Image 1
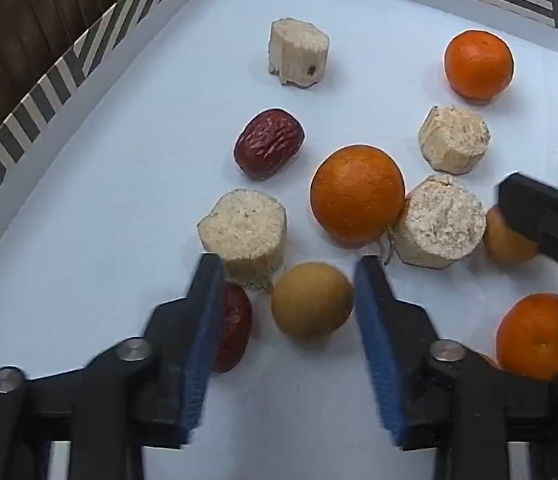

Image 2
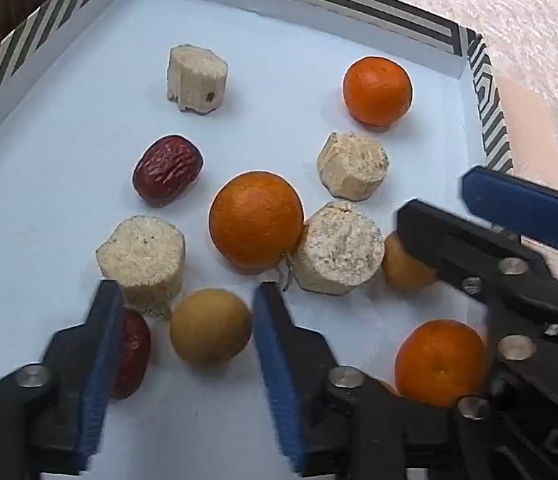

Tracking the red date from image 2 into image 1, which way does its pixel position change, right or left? Right
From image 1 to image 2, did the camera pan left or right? Right
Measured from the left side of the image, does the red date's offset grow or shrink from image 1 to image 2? Shrink
